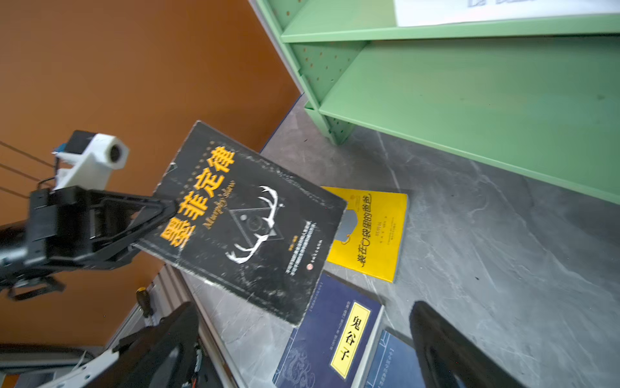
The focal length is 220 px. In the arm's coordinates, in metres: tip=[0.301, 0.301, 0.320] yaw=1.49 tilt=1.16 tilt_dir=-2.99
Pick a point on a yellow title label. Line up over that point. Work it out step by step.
Yellow title label: pixel (343, 357)
Spot straight below the gripper: (400, 342)
Error right in the picture ≈ -0.083 m
Error up in the picture ≈ -0.015 m
Picture right, in the arm's axes = (cos(yaw), sin(yaw)) = (cos(1.49), sin(1.49)) = (0.081, 0.997)
Picture up, in the arm's axes = (-sin(yaw), cos(yaw)) = (-0.997, 0.081)
Move = error right * picture right + error up * picture up = -0.083 * (0.081, 0.997) + (-0.015) * (-0.997, 0.081) = (0.008, -0.084) m
Goal = tip + move = (0.301, 0.301) + (0.008, -0.084) = (0.309, 0.217) m
Length of the move = sqrt(0.008^2 + (-0.084)^2) = 0.084 m
Lined up to begin with (within 0.02 m)? 0.084 >= 0.02, so no
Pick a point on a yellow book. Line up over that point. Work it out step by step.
Yellow book: pixel (369, 236)
Spot straight below the gripper: (400, 342)
Error right in the picture ≈ -0.013 m
Error up in the picture ≈ 0.150 m
Picture right, in the arm's axes = (cos(yaw), sin(yaw)) = (cos(1.49), sin(1.49)) = (0.081, 0.997)
Picture up, in the arm's axes = (-sin(yaw), cos(yaw)) = (-0.997, 0.081)
Move = error right * picture right + error up * picture up = -0.013 * (0.081, 0.997) + 0.150 * (-0.997, 0.081) = (-0.151, -0.001) m
Goal = tip + move = (0.301, 0.301) + (-0.151, -0.001) = (0.150, 0.300) m
Length of the move = sqrt((-0.151)^2 + (-0.001)^2) = 0.151 m
Lined up to begin with (within 0.02 m)? 0.151 >= 0.02, so no
